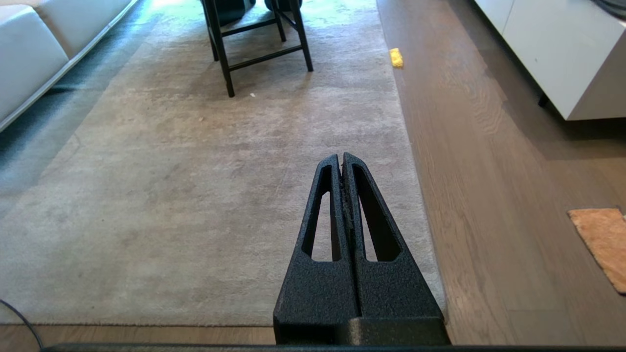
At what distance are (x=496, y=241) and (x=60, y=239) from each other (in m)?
1.35

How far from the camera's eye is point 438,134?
117.3 cm

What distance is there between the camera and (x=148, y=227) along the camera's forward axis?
1.03m

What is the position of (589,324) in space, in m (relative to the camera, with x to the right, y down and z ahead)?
(0.637, 0.324, 0.729)

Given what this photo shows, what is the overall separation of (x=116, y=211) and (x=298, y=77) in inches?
37.15

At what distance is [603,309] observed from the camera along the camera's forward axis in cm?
74.5

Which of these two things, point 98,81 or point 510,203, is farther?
point 98,81

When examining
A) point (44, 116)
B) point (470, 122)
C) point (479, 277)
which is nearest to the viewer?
point (479, 277)

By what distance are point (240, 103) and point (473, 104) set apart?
976 millimetres

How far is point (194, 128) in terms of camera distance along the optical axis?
132.5 cm

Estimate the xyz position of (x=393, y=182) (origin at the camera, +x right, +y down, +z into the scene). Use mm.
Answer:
(265, -3, 1042)

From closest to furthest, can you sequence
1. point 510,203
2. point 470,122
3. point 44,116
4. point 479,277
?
1. point 479,277
2. point 510,203
3. point 470,122
4. point 44,116

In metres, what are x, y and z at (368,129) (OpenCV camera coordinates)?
(0.215, -0.209, 1.221)

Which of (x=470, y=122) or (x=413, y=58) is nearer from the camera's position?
(x=470, y=122)

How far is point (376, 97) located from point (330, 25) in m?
0.74

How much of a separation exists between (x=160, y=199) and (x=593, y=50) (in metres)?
1.40

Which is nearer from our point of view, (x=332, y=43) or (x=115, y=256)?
(x=115, y=256)

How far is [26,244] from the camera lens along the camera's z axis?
1041 millimetres

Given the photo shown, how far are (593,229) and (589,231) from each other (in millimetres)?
17

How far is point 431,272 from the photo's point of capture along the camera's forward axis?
0.83 metres

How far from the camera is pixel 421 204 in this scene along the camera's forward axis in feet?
3.21

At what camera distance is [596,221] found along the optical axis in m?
0.88

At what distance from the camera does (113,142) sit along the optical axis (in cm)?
132.3
